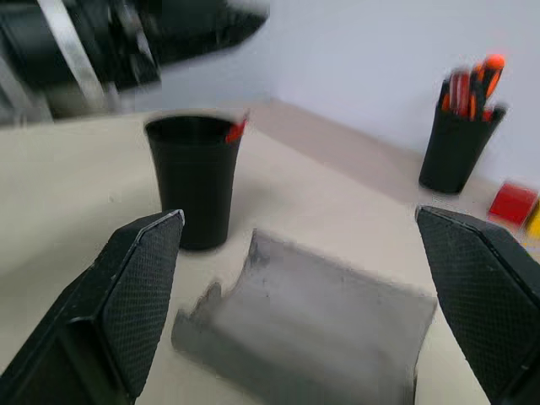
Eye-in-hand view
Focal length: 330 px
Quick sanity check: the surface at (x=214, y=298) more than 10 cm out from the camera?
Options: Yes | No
Yes
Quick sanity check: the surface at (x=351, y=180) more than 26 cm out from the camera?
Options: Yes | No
Yes
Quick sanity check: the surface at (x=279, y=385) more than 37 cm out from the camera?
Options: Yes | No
No
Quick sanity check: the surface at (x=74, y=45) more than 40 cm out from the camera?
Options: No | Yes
No
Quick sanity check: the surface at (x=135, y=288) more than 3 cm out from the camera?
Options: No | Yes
Yes
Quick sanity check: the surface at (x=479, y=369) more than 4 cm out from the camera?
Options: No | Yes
Yes
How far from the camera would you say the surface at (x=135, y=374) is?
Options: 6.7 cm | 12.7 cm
6.7 cm
